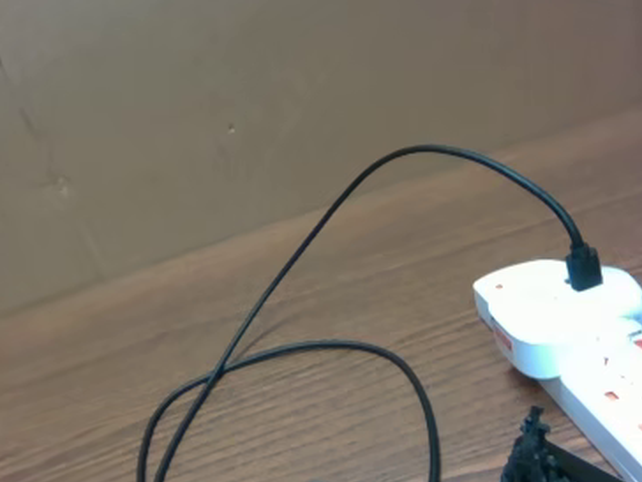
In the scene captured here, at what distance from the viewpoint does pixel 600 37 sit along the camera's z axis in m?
0.62

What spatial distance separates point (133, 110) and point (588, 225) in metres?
0.42

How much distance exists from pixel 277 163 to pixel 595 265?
1.200 feet

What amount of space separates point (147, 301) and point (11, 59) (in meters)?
0.27

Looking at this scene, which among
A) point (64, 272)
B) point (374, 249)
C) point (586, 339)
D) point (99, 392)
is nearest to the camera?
point (586, 339)

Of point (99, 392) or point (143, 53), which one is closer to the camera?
point (99, 392)

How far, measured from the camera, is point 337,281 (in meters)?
0.50

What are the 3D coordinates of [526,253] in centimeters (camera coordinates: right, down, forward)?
(15.2, 1.0, 46.1)

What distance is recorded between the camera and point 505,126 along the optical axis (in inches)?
25.31

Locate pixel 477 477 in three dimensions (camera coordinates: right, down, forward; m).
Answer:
(0.076, 0.118, 0.297)

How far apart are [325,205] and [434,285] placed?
0.711 feet

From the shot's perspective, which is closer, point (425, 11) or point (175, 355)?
point (175, 355)

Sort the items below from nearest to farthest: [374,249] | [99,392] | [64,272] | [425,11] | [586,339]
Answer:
[586,339], [99,392], [374,249], [425,11], [64,272]

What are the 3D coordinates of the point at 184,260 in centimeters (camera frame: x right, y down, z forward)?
(-15.1, 2.1, 61.5)

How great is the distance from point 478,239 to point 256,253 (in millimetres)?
211

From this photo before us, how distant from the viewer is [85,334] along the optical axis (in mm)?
527

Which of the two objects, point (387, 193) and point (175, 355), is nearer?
point (175, 355)

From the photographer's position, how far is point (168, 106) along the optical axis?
0.57 meters

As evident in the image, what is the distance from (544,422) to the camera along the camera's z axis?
317mm

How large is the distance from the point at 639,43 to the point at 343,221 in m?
0.35

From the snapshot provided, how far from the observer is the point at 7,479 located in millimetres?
372

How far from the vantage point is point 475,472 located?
0.986 feet

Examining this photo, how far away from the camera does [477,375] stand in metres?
0.36
